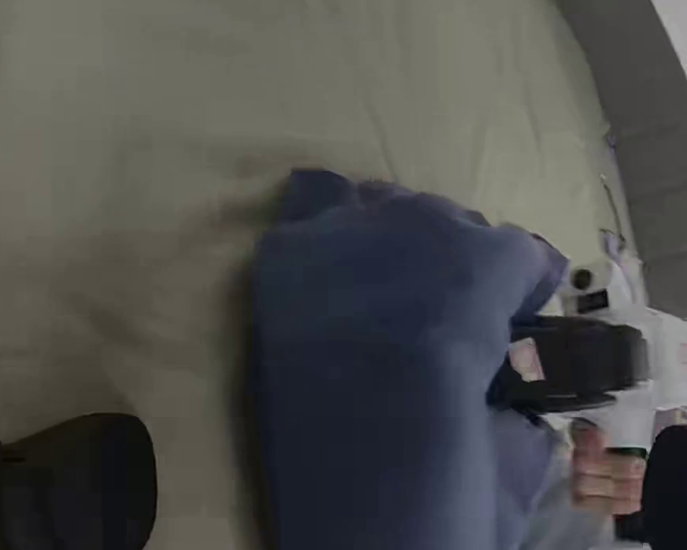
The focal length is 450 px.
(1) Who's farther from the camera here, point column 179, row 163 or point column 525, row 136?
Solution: point column 525, row 136
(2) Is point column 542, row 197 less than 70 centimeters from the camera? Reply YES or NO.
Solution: YES
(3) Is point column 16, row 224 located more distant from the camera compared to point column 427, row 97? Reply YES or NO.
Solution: NO
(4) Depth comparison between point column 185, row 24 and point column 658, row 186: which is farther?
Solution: point column 658, row 186
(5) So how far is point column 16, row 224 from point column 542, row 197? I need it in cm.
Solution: 44.5
